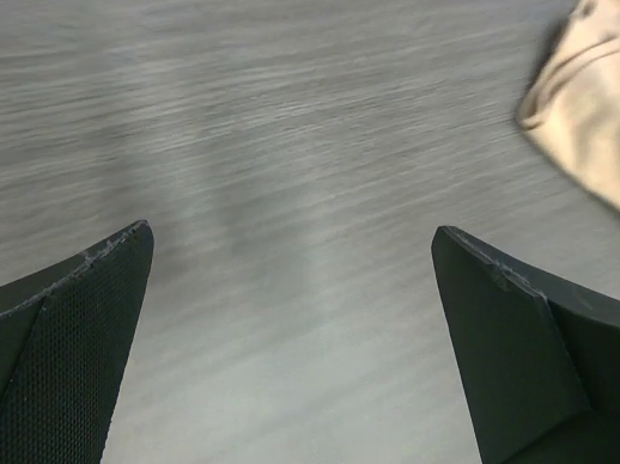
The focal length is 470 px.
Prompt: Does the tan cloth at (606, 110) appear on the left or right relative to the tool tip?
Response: Right.

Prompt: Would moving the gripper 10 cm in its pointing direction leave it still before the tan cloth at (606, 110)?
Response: Yes.

